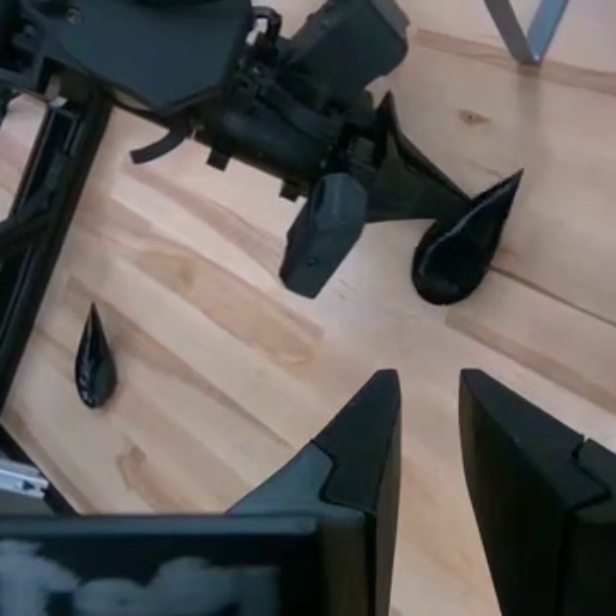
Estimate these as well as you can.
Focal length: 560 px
Measured from the camera, the black teardrop plate near [462, 242] is 0.342 meters away.
The width of the black teardrop plate near [462, 242] is 0.037 meters.
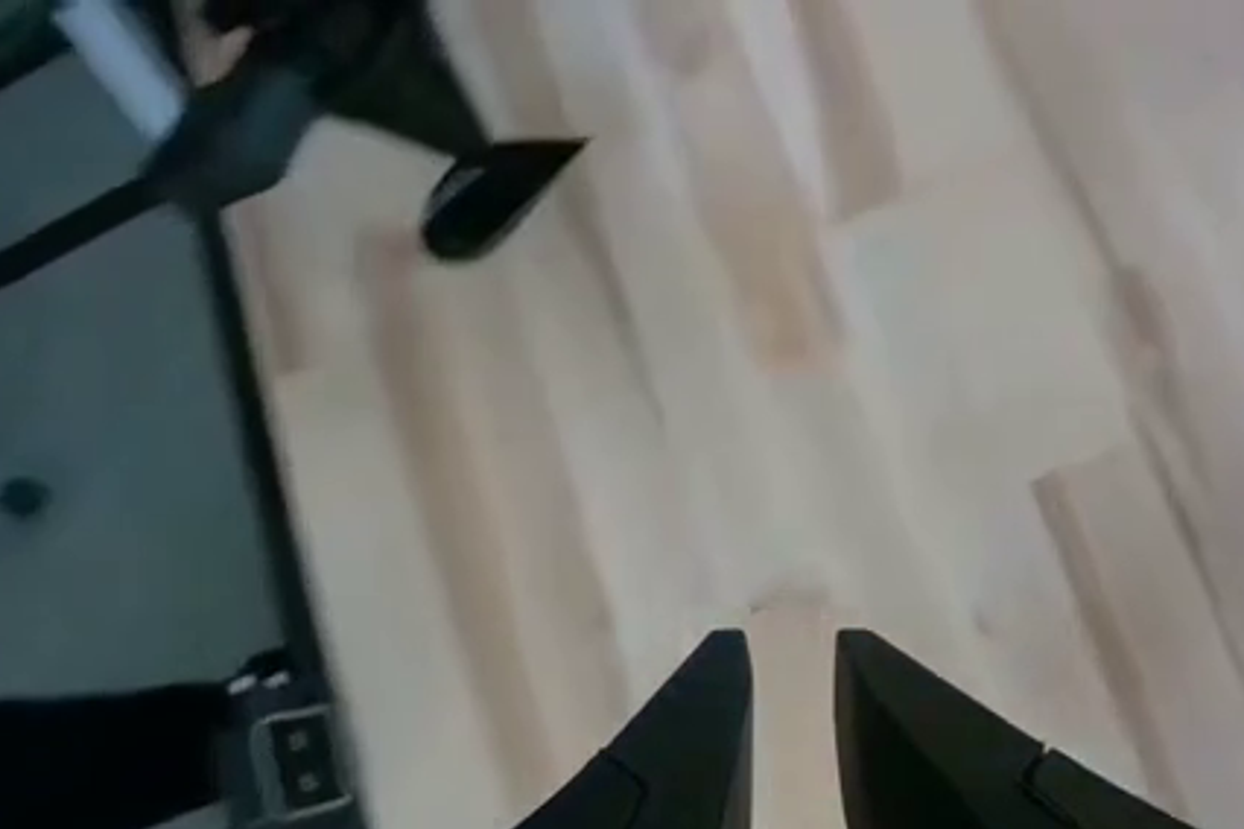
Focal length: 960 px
Measured from the camera, the held plate near [497, 194] is 0.388 meters away.
The width of the held plate near [497, 194] is 0.035 meters.
